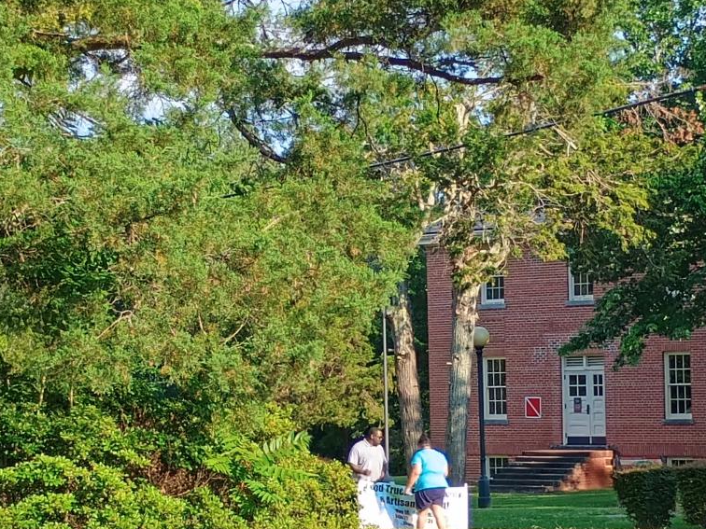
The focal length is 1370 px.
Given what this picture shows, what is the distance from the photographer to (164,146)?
9286mm

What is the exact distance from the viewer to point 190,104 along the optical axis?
33.7 feet

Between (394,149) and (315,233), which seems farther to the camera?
(394,149)

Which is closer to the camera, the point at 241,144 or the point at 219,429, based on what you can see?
the point at 219,429

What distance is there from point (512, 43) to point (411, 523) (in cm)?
1393

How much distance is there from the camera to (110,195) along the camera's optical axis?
8561 millimetres

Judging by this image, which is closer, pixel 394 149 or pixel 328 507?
pixel 328 507

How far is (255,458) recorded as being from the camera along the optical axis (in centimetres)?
955

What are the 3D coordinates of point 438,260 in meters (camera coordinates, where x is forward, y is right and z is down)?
(46.12, 2.89, -0.13)

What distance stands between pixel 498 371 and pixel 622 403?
483cm

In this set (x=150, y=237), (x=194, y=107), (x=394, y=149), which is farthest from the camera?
(x=394, y=149)

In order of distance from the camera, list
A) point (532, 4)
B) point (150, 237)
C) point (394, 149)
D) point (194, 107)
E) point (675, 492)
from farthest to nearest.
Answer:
point (675, 492), point (394, 149), point (532, 4), point (194, 107), point (150, 237)

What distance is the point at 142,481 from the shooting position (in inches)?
370

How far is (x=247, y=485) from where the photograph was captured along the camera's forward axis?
9.48 meters

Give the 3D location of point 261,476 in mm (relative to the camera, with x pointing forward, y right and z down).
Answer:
(9589, -645, 1487)

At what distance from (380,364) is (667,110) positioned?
81.3 ft

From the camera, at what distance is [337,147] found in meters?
12.3

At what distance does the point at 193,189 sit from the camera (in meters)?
8.77

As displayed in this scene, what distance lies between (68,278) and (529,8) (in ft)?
19.2

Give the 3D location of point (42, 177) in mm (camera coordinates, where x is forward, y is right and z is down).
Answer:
(8839, -1977, -552)

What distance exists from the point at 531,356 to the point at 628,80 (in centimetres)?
2039

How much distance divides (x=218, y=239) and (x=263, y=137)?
15.5 ft

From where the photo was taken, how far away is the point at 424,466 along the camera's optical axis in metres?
21.1
